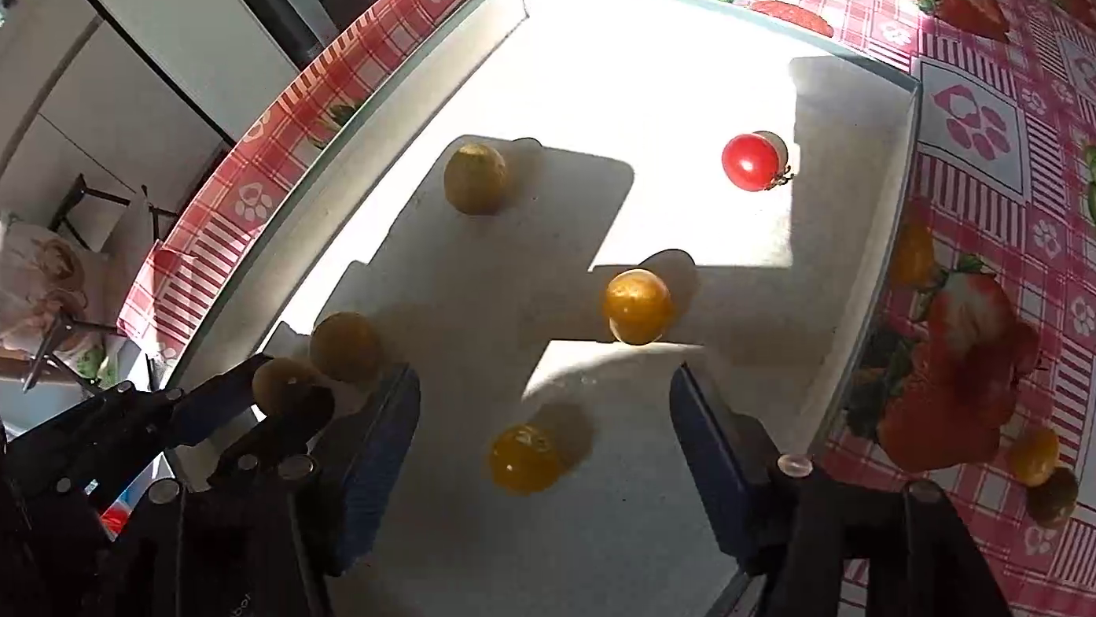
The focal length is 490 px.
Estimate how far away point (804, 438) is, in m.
0.108
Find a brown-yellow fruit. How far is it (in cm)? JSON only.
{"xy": [347, 352], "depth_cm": 15.7}
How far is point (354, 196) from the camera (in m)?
0.211
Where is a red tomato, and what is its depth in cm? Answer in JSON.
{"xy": [749, 160], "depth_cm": 15.6}
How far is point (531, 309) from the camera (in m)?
0.168
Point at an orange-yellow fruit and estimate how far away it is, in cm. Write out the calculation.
Position in the image: (640, 309)
Edges: (624, 272), (652, 341)
Apparent span = sqrt((652 - 624)^2 + (341 - 272)^2) = 74 px
Physical span ≈ 2.3 cm
Depth = focal length * physical span / apparent span = 490 * 2.3 / 74 = 15.2 cm
